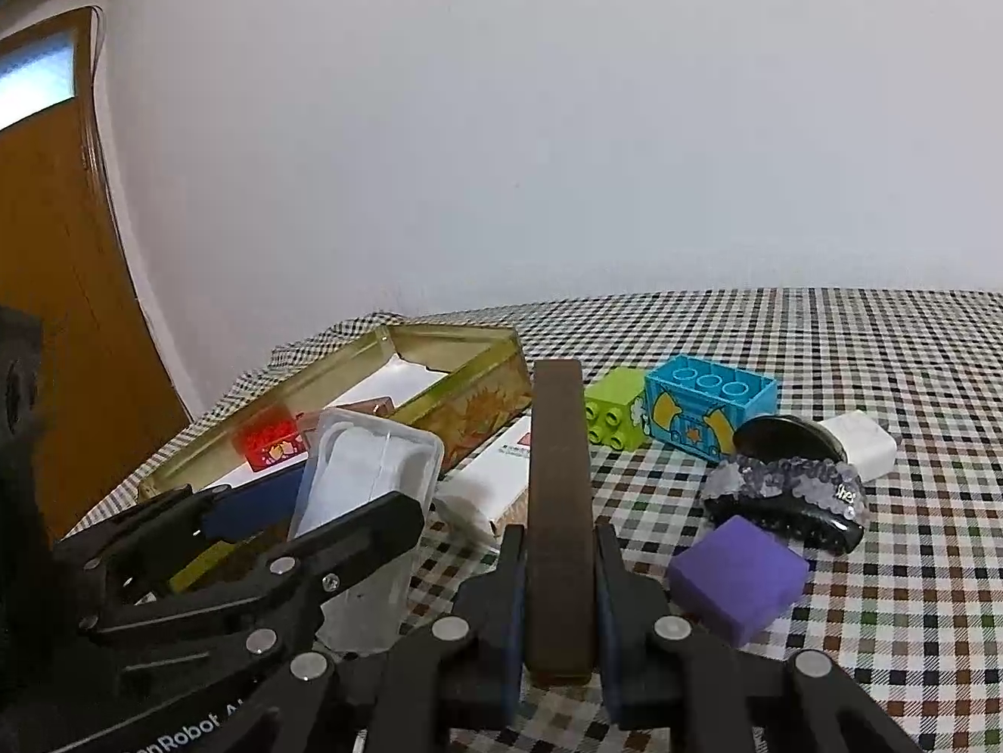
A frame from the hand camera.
> To reach the purple block at x=734, y=583 from the image centre, should the gripper move towards or away from the image's right edge?
towards
> Camera's view: is leftward or rightward the way to push the black sequined hair clip so it ends up touching the green brick at x=616, y=408?
leftward
> If the brown comb were perfectly sharp in this shot, would any blur on the blue brick at x=708, y=399 come from it being behind the focus or in front of the focus?
behind the focus
